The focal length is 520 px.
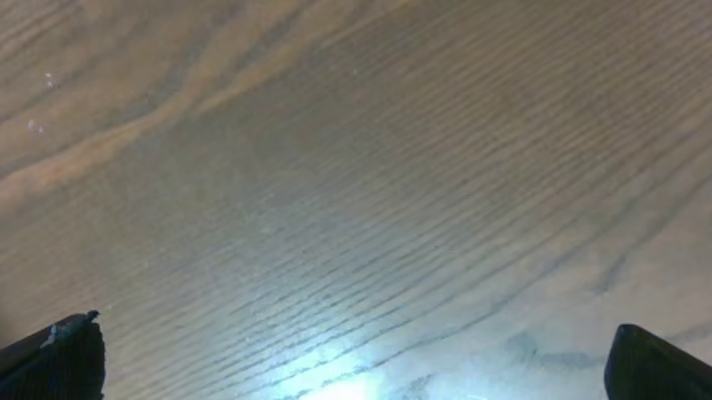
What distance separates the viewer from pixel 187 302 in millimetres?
288

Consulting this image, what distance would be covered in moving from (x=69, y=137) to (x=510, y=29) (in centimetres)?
23.9

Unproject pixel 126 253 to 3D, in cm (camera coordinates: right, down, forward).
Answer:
(-12.6, 2.9, 28.6)

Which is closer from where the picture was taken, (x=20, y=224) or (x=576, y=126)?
(x=576, y=126)

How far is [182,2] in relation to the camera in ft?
0.869

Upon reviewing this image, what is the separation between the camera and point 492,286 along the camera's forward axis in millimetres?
277

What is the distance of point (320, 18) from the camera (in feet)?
0.861

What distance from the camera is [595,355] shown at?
27.9 centimetres

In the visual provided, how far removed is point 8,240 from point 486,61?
0.277 m

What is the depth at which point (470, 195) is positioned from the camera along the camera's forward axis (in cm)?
27.1

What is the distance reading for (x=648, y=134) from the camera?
262 mm

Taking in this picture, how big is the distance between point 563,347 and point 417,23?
0.186 metres

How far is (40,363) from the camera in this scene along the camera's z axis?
0.079 meters

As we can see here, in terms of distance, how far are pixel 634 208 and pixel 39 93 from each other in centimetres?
32.0

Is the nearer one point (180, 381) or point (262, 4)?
point (262, 4)

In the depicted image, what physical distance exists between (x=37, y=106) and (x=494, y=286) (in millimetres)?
263

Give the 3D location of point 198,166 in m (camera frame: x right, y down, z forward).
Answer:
(-0.084, -0.018, 0.277)

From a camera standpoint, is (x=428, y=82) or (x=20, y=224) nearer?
(x=428, y=82)

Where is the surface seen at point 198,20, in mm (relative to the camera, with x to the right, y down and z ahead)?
(-82, -94, 266)

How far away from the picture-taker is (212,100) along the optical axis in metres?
0.271

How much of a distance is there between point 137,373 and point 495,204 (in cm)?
21.8
